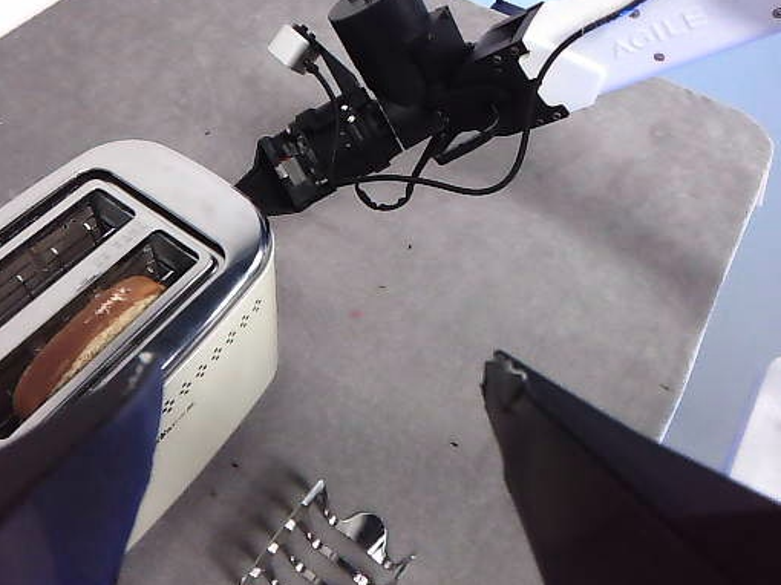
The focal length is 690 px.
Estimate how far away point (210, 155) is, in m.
0.704
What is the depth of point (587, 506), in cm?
9.3
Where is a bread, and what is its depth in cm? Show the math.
Pixel: (117, 305)
Edge pixels: (14, 403), (145, 277)
Size in pixels = sqrt((145 - 14)**2 + (403 - 277)**2) = 182 px
True size ~ 9.6 cm
Depth = focal length * true size / size in pixels = 690 * 9.6 / 182 = 36.4 cm
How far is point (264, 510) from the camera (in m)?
0.497
